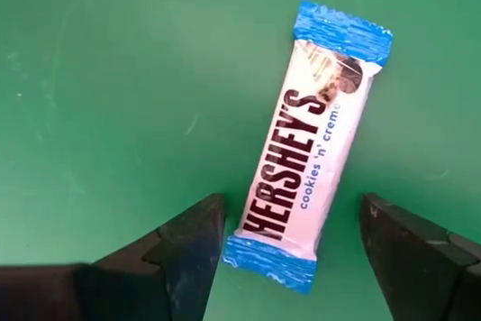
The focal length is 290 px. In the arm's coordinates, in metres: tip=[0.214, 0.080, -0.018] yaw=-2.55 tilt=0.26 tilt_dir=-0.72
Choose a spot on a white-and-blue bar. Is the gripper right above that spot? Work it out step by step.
White-and-blue bar: at (308, 140)
Going straight down, the gripper lands at: (294, 207)
Gap right in the image: about 0.004 m
Gap up in the image: about 0.025 m
Image right, in the arm's axes = (cos(yaw), sin(yaw)) = (cos(-2.55), sin(-2.55)) = (-0.830, -0.558)
Image up, in the arm's axes = (-sin(yaw), cos(yaw)) = (0.558, -0.830)
Move = gap right * image right + gap up * image up = 0.004 * (-0.830, -0.558) + 0.025 * (0.558, -0.830) = (0.011, -0.023) m
Goal = tip + move = (0.214, 0.080) + (0.011, -0.023) = (0.225, 0.057) m
Distance to move = sqrt(0.011^2 + (-0.023)^2) = 0.025 m
Lined up (within 0.02 m)? 0.025 >= 0.02, so no
